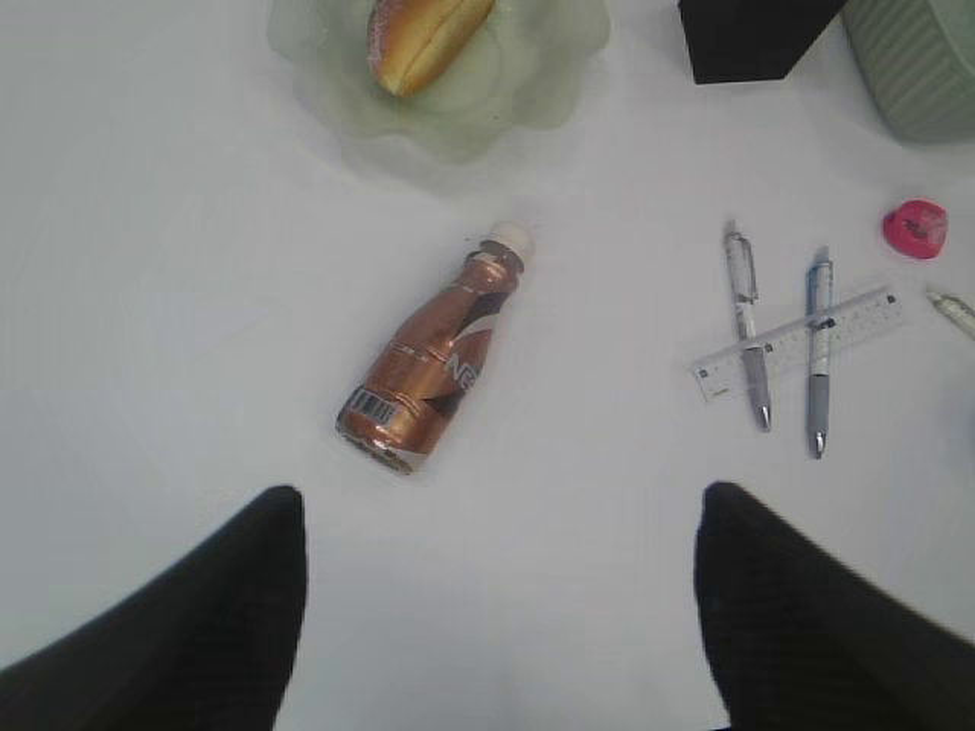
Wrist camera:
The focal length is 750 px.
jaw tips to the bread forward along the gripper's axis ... 41.2cm
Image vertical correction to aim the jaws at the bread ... Up
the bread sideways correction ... Left by 5.0cm
